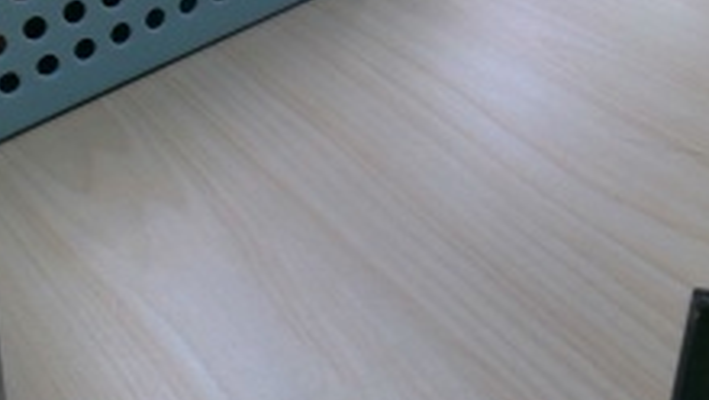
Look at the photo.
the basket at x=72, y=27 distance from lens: 24.3 cm
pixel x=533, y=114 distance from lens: 26.8 cm
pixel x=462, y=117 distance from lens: 26.5 cm
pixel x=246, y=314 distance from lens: 20.1 cm
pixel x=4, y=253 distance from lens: 21.4 cm
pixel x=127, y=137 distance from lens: 25.4 cm
